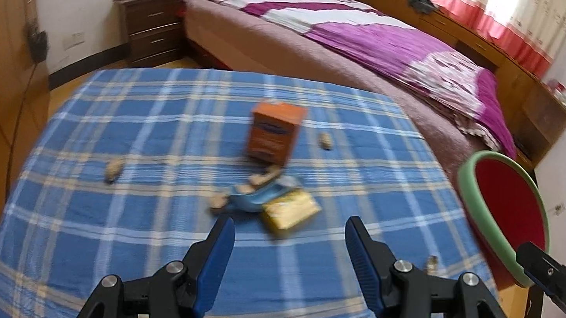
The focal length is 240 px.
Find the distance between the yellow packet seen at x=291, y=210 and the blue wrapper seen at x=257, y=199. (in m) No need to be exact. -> Straight line: 0.03 metres.
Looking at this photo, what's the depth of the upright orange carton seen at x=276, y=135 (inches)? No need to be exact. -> Somewhere near 9 inches.
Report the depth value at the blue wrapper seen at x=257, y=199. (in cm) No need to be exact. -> The blue wrapper seen at x=257, y=199 sits about 20 centimetres away.
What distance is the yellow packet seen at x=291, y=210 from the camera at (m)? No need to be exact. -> Roughly 0.19 metres.
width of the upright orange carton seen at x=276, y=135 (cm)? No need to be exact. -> I'd say 4 centimetres.
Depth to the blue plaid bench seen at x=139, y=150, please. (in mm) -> Depth: 216 millimetres.
